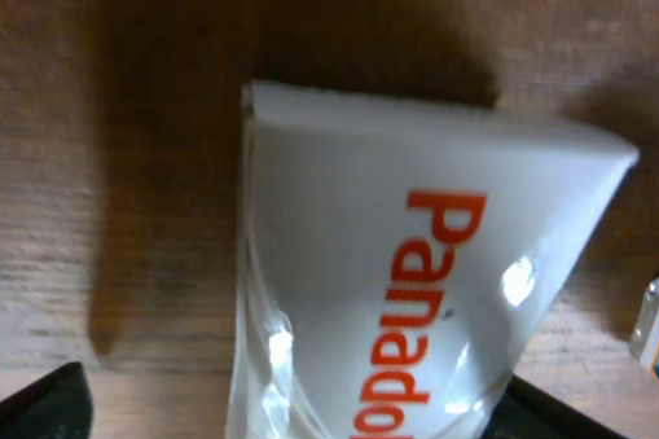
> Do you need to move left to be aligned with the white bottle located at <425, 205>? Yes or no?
No
